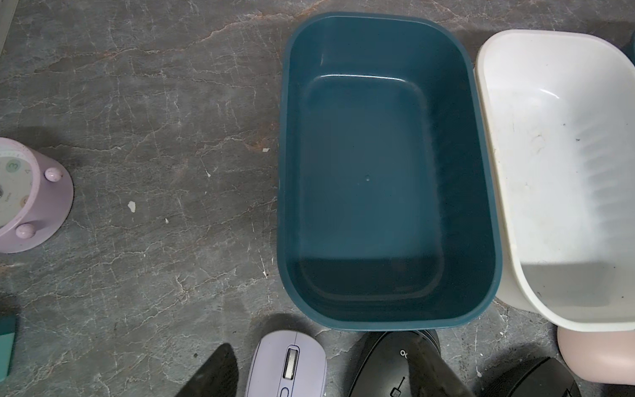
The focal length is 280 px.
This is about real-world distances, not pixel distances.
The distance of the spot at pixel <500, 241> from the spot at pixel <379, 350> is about 0.119 m.
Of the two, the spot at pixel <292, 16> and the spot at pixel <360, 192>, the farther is the spot at pixel <292, 16>.
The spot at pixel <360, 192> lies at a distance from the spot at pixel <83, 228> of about 0.251 m.
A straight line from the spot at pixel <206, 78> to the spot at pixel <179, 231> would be 0.152 m long.
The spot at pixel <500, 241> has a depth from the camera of 0.204 m.
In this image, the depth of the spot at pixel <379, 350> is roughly 0.217 m.
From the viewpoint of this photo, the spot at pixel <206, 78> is 0.301 m away.
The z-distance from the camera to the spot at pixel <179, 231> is 0.259 m.
